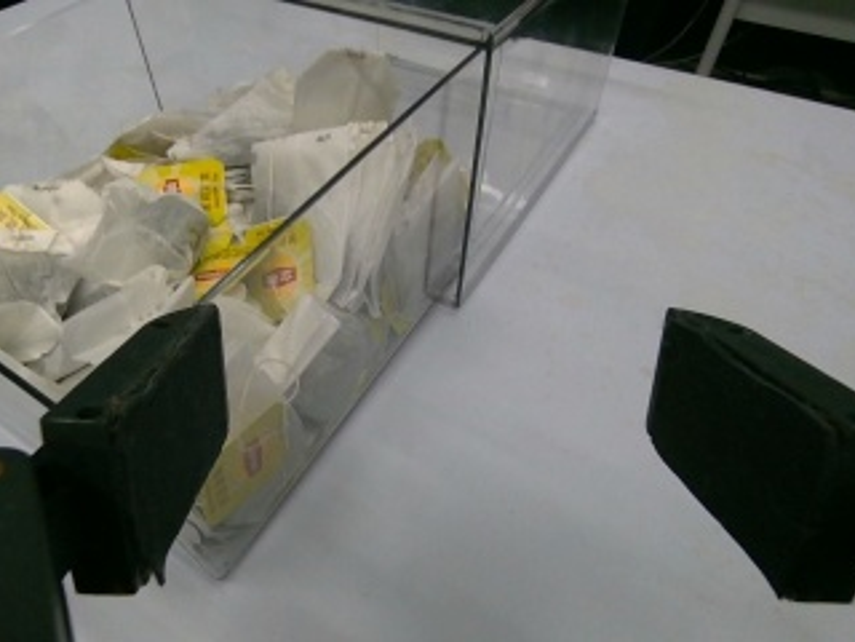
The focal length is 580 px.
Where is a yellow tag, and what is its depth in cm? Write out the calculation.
Location: (249, 461)
Edges: (201, 504), (282, 431)
Span in pixels = √((282 - 201)² + (504 - 431)²) = 109 px
Physical span ≈ 2.9 cm
Distance = focal length · physical span / span in pixels = 580 · 2.9 / 109 = 15.4 cm
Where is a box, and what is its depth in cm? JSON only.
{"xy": [442, 92], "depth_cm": 16.0}
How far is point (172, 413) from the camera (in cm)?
7.4
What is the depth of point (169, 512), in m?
0.07
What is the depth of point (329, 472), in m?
0.19
